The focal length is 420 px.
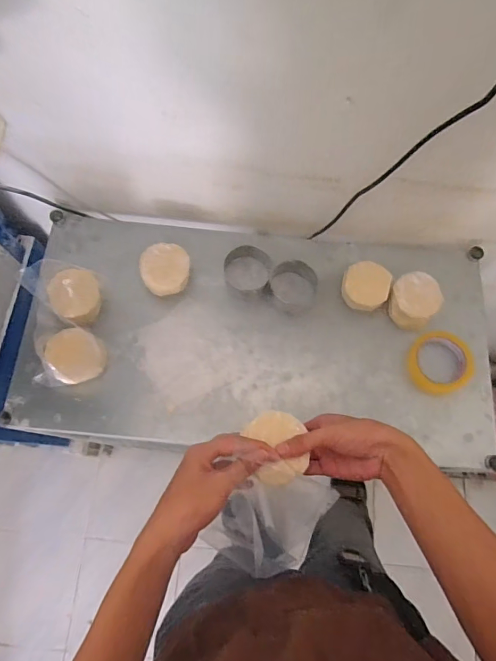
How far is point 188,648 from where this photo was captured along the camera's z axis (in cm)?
41.1

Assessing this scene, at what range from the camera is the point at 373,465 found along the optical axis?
1.537 feet

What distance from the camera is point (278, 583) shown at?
45.3 centimetres

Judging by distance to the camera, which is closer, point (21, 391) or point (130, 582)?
point (130, 582)

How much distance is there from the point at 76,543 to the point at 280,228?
1217 mm

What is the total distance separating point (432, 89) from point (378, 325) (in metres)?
0.384

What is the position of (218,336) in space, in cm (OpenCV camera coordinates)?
(-5.0, 1.1, 72.7)

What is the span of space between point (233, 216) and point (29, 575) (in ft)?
4.305

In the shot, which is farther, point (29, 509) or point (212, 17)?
point (29, 509)

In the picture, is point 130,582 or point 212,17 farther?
point 212,17

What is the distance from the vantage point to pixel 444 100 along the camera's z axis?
481mm

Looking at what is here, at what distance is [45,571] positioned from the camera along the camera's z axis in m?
1.342

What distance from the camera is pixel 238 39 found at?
1.577ft

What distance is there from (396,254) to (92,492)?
120.0 centimetres

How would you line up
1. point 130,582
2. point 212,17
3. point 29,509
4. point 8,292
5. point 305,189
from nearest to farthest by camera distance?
point 130,582 < point 212,17 < point 305,189 < point 8,292 < point 29,509

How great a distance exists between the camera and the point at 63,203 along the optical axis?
75.9 cm

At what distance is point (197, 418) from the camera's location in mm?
688

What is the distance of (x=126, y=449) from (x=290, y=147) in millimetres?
1114

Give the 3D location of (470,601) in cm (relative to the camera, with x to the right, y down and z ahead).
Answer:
(19.5, 23.7, 37.0)

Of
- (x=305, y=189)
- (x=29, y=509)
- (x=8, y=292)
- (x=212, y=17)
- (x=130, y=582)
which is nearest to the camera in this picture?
(x=130, y=582)

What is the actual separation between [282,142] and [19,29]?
33.9cm

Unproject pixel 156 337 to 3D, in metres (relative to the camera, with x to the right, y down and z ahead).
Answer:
(-0.159, 0.012, 0.732)

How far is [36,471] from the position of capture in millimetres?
1376
